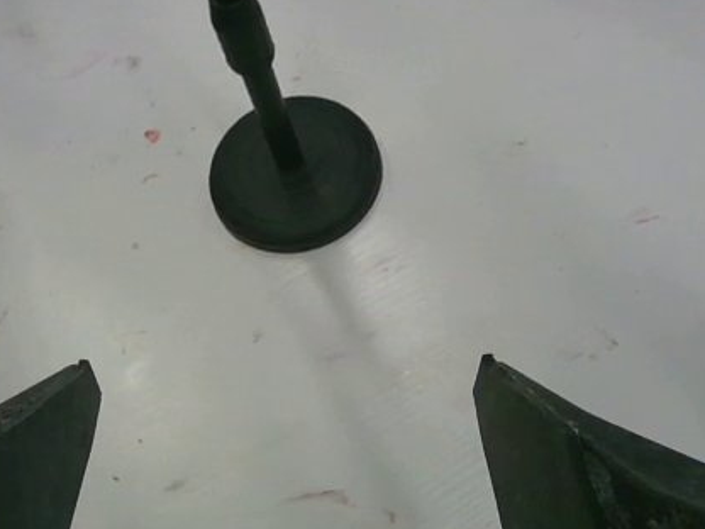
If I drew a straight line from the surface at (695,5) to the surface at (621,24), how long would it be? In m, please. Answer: 0.048 meters
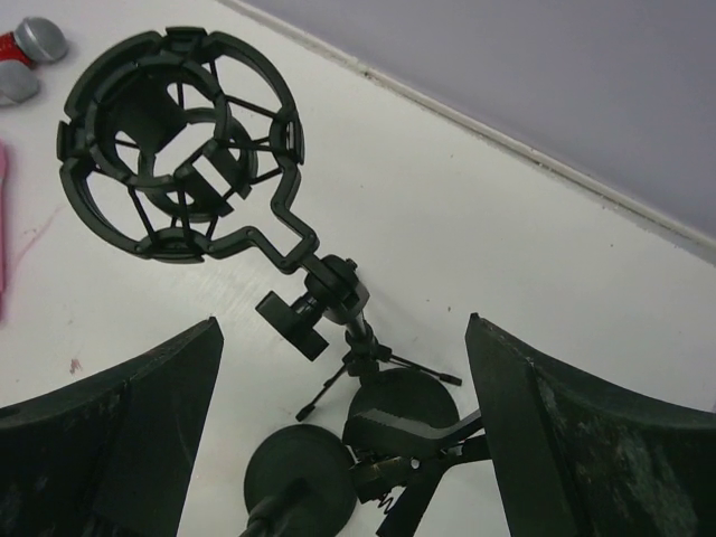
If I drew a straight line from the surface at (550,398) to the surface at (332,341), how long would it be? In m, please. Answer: 0.388 meters
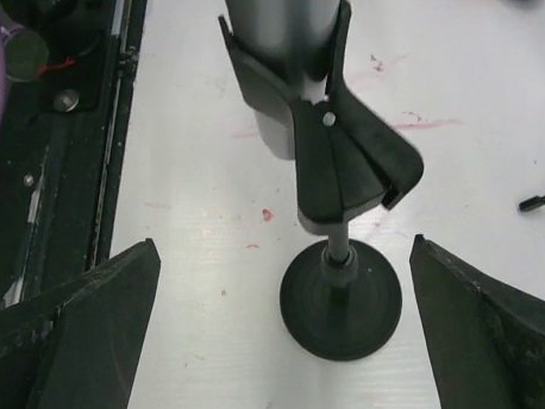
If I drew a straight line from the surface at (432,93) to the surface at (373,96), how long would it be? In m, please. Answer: 0.064 meters
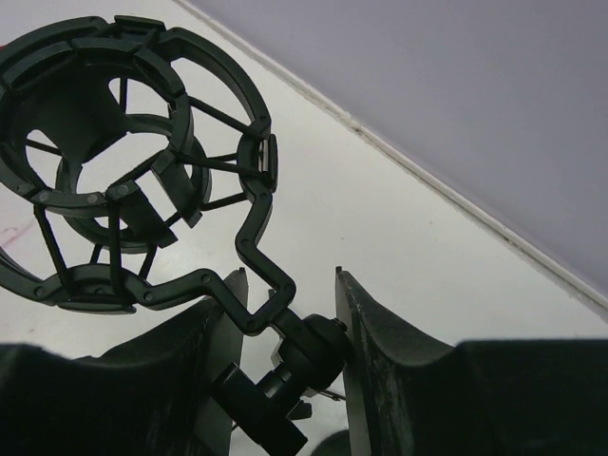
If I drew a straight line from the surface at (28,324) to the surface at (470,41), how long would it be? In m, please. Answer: 0.533 meters
